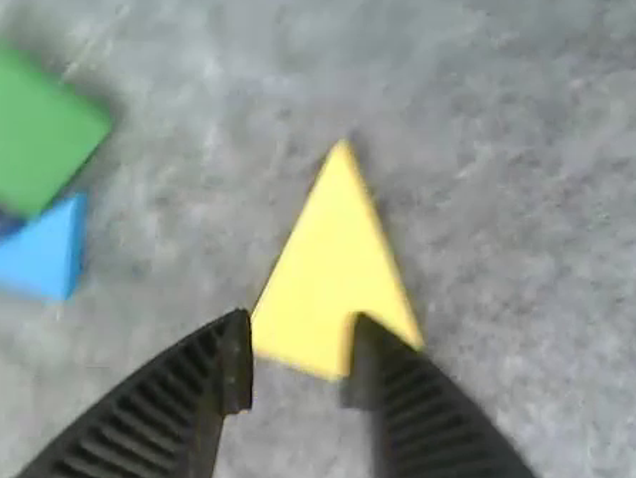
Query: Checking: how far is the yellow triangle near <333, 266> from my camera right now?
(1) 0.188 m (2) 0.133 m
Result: 1
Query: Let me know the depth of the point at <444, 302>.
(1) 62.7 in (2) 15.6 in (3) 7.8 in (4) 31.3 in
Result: 3
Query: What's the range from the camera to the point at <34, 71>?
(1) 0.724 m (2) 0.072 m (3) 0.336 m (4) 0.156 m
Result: 4
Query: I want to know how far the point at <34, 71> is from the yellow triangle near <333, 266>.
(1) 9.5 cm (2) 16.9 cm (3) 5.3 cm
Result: 1
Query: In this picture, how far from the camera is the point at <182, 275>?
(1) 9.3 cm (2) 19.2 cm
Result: 2
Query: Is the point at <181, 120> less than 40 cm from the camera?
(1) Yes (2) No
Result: 1
